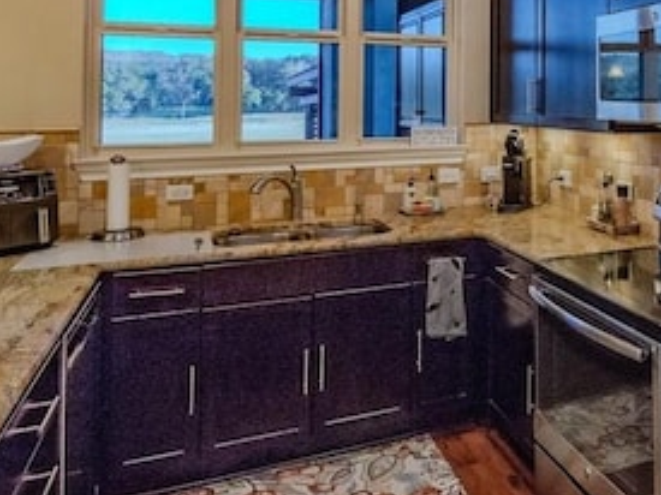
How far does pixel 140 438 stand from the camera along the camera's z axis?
2.79 m

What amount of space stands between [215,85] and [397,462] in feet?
6.24

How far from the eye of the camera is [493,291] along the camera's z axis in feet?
9.19

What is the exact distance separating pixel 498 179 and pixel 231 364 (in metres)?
1.59

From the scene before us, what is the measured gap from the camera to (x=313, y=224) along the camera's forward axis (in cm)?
333

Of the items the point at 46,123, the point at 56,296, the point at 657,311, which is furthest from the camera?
the point at 46,123

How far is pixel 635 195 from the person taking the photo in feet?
8.67

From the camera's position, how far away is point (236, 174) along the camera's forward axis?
3279 millimetres

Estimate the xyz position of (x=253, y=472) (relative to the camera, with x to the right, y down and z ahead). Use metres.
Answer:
(-0.25, 0.86, 2.90)

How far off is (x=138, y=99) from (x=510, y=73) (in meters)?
1.77

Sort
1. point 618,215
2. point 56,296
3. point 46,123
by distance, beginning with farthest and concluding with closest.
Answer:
point 46,123, point 618,215, point 56,296

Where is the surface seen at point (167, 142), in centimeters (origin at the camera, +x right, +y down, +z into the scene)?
(-72, -51, 329)

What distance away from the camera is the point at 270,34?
130 inches

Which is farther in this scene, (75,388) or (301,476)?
(301,476)

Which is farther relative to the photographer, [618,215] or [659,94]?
[618,215]

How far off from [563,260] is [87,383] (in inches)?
65.7

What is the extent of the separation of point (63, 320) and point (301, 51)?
1.88 metres

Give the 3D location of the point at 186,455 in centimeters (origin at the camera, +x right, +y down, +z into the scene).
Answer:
(-49, 75, 283)

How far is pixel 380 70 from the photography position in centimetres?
348

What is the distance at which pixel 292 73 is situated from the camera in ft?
11.1

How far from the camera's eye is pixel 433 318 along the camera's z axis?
2834 millimetres

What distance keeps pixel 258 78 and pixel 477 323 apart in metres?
1.60

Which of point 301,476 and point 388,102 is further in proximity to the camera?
point 388,102
